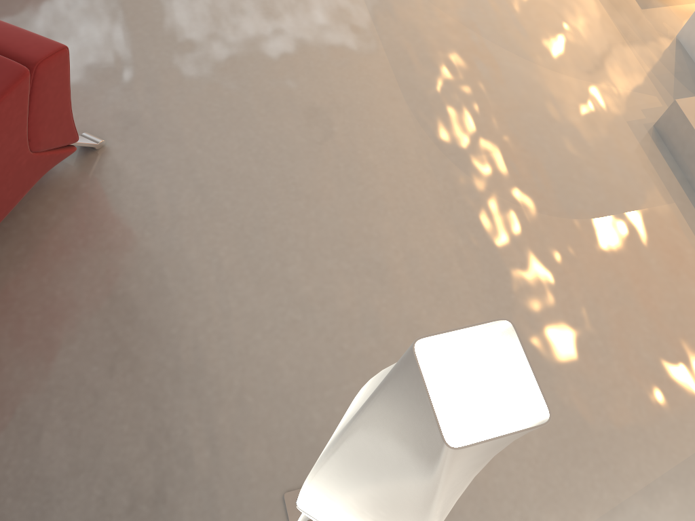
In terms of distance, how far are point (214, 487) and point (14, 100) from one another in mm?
1501

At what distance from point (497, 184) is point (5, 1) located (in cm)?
270

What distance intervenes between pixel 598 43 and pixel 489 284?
5.87 feet

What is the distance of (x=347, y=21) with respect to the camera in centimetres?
334

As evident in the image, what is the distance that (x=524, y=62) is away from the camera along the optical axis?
334 cm

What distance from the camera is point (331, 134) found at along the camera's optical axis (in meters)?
2.96

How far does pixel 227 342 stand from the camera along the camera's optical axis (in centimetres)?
241

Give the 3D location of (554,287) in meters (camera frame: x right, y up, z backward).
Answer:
(0.92, -0.12, -2.69)

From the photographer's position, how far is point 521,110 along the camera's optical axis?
3.17 m

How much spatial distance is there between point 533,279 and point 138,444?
5.82 ft

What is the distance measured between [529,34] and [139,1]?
7.13ft

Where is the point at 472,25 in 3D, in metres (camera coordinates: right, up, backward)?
(0.71, 1.34, -3.44)

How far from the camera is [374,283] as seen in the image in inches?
103

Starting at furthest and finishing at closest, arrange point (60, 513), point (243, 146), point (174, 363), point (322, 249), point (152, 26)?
point (152, 26)
point (243, 146)
point (322, 249)
point (174, 363)
point (60, 513)

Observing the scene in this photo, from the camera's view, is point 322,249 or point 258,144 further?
point 258,144

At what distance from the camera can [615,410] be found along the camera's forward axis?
2456 millimetres

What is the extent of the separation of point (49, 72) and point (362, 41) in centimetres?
171

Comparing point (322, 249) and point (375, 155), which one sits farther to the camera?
point (375, 155)

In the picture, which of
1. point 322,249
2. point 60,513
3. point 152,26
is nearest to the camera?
point 60,513

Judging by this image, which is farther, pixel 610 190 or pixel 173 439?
pixel 610 190

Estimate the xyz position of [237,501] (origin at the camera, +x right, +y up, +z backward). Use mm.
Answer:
(-391, -860, -2145)

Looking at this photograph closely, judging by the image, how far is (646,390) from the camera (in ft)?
8.24

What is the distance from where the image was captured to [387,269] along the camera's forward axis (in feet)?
8.67
